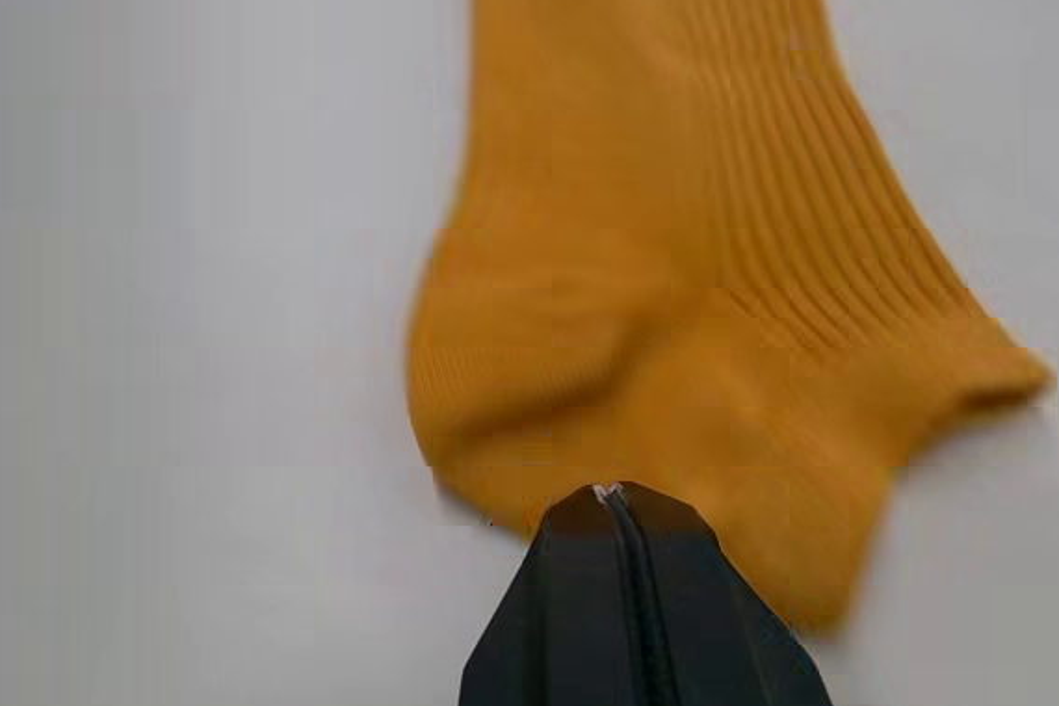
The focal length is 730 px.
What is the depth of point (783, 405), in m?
0.108
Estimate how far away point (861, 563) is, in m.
0.098
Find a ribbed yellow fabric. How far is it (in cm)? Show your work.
Pixel: (690, 296)
Edges: (440, 238), (1022, 349)
Span in pixels = √((1022 − 440)² + (349 − 238)²) = 592 px
Actual span ≈ 9.5 cm
Depth = focal length × actual span / span in pixels = 730 × 9.5 / 592 = 11.7 cm
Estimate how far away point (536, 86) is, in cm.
13.7
